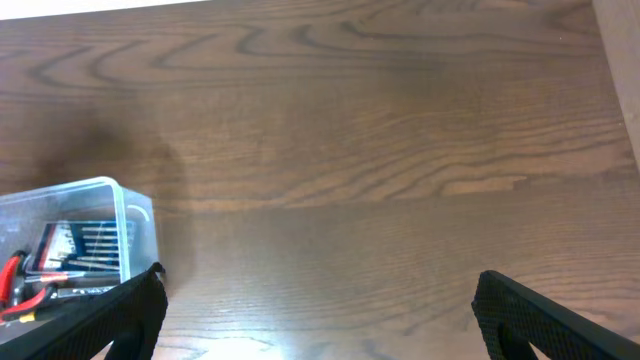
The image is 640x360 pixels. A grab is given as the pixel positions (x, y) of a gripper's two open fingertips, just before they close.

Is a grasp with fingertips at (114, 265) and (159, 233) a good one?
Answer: Yes

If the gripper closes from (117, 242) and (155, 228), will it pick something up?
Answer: Yes

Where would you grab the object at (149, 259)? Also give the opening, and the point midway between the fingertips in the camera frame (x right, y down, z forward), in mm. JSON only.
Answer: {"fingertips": [[113, 223], [155, 204]], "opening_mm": 56, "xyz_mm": [-225, 44, 398]}

